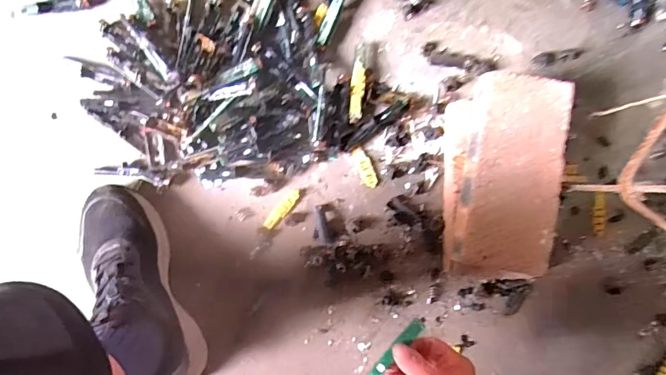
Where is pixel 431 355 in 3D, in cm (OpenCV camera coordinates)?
(10.5, 17.9, 47.8)

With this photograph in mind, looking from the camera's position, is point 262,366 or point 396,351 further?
point 262,366

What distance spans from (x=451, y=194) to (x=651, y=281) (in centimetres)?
30.6

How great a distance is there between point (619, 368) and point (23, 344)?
683 mm

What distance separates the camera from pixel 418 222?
59.3 centimetres

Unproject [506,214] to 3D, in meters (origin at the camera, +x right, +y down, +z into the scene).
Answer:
(0.195, 0.030, 0.506)

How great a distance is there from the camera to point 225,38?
56.1 cm

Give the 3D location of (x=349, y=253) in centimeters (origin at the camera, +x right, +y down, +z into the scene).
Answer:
(2.2, 8.6, 58.5)

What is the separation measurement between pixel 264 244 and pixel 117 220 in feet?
0.576

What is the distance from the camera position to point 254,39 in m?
0.563

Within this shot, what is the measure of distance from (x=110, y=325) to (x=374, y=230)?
32.1cm

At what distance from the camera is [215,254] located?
57.9 cm

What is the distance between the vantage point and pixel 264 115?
0.543 m

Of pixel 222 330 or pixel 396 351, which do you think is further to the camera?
pixel 222 330

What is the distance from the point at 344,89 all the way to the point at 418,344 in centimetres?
31.7

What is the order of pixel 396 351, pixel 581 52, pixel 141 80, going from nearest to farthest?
pixel 396 351 → pixel 141 80 → pixel 581 52

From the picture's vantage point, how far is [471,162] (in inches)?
20.66

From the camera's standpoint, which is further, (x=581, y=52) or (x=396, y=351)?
(x=581, y=52)

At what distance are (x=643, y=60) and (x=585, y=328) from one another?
14.58 inches

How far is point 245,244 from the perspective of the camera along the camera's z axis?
1.897 ft

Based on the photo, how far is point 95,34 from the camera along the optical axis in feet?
1.810

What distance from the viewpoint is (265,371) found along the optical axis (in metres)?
0.583

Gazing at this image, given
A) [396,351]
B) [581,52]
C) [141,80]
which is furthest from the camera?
[581,52]
